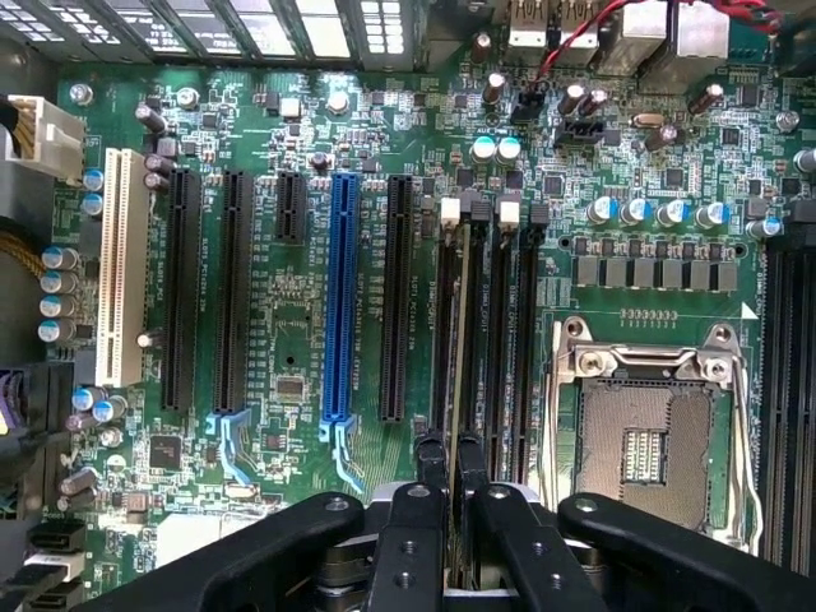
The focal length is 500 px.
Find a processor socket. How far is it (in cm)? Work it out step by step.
Pixel: (645, 446)
Endpoints: (545, 412), (748, 439)
Span in the image = √((748 − 545)² + (439 − 412)²) = 205 px
Actual span ≈ 7.7 cm
Depth = focal length × actual span ÷ span in the image = 500 × 7.7 ÷ 205 = 18.8 cm
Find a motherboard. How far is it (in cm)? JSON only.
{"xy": [274, 344], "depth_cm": 19.3}
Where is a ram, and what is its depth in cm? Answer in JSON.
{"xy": [454, 332], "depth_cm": 18.9}
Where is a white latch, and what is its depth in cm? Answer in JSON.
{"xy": [449, 211], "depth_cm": 17.3}
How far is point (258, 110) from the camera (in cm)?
19.3
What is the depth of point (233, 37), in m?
0.174
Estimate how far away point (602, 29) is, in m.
0.175
